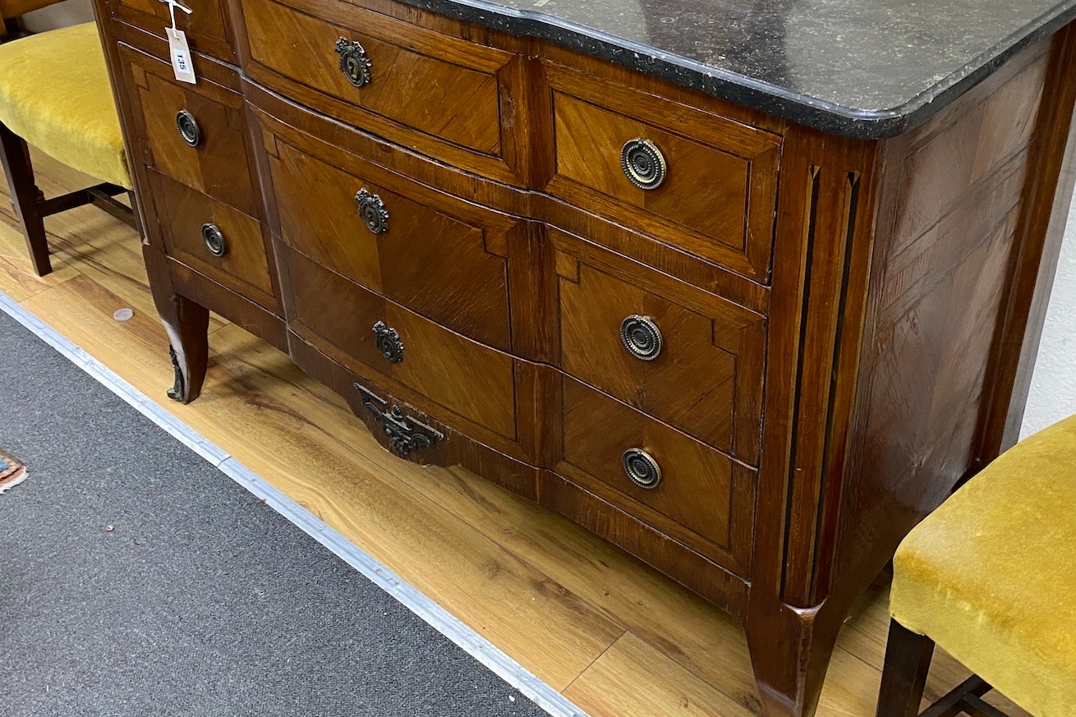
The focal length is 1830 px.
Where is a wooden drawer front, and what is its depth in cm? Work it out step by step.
Position in the image: (402, 74)
Edge pixels: (245, 14), (510, 137)
Span in pixels = √((510 - 245)² + (137 - 14)²) = 292 px
Physical span ≈ 32.4 cm
Depth = focal length × physical span / span in pixels = 1830 × 32.4 / 292 = 203.1 cm
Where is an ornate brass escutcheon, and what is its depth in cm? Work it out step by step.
Position in the image: (398, 425)
Edge pixels: (353, 388), (430, 448)
Span in pixels = √((430 - 353)² + (448 - 388)²) = 98 px
Physical span ≈ 12.5 cm
Depth = focal length × physical span / span in pixels = 1830 × 12.5 / 98 = 233.4 cm
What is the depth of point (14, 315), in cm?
299.0
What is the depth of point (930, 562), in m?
1.796
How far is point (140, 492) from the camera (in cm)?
257.9
